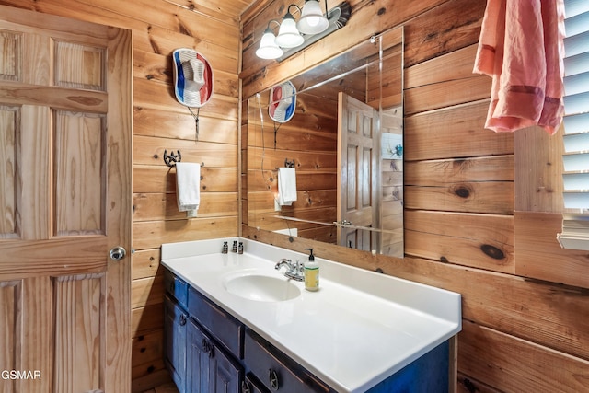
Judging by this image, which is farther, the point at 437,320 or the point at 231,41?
the point at 231,41

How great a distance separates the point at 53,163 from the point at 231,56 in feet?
4.18

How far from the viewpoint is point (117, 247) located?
143cm

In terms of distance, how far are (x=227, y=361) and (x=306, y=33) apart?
148cm

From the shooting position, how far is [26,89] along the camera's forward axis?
1262 mm

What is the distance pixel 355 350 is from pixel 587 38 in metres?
0.96

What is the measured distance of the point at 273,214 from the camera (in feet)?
6.00

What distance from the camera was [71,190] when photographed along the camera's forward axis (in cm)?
136

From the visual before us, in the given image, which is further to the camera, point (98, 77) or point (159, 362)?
point (159, 362)

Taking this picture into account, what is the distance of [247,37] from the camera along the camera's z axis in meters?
2.05

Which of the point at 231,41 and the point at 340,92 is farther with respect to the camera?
the point at 231,41

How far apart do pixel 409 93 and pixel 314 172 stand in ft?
1.92

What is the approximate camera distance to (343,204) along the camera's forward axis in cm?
136

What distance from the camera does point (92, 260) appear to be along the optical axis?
1389mm

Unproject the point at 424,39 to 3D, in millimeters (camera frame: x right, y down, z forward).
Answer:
(465, -562, 1067)

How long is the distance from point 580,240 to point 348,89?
970mm

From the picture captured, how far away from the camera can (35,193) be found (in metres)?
1.29

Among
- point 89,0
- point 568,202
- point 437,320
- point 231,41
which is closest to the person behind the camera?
point 568,202

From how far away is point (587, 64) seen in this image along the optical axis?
0.70 meters

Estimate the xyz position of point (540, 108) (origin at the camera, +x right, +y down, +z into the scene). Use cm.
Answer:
(55, -20, 66)

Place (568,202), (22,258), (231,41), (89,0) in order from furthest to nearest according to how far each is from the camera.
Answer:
(231,41), (89,0), (22,258), (568,202)

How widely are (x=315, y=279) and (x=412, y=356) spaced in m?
0.54

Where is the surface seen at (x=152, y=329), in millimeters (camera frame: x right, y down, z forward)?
(-862, 804, 1813)
